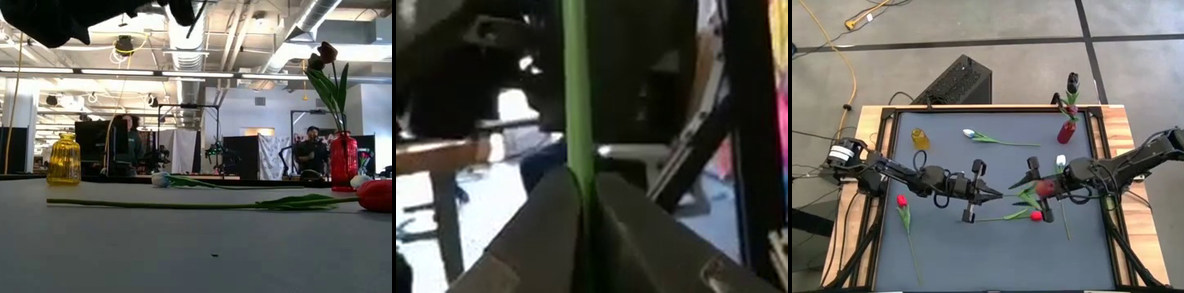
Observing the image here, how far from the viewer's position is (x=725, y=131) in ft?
1.832

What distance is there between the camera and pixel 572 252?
0.077 meters

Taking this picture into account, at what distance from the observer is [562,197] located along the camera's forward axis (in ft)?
0.307

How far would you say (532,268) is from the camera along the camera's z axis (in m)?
0.071

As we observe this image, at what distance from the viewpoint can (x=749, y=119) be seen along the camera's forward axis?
56.0cm

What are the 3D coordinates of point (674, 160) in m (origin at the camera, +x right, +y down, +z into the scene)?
(0.069, 0.011, 0.561)

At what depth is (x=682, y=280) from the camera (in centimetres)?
7.1

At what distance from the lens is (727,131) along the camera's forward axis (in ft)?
1.834

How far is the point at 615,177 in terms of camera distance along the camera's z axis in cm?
10.4

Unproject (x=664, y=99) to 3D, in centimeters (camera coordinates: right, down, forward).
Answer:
(1.8, -1.3, 16.8)

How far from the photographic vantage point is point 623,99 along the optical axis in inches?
6.53

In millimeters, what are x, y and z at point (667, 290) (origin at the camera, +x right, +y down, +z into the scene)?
(8, 15, 69)
